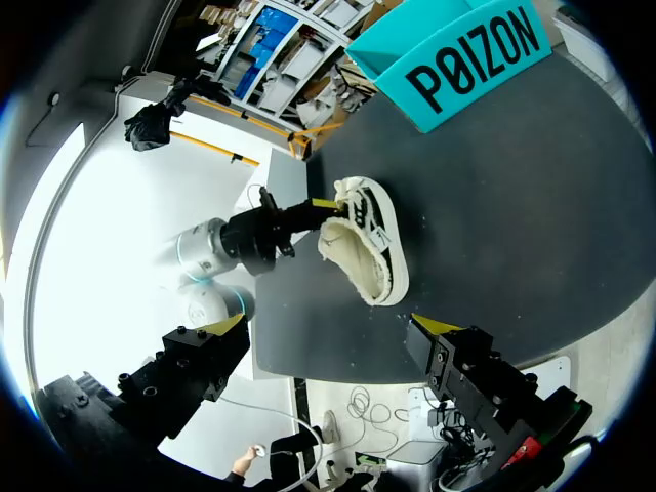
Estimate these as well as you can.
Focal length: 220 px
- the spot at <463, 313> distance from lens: 24 centimeters
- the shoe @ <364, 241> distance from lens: 31 centimeters
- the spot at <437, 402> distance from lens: 68 centimeters
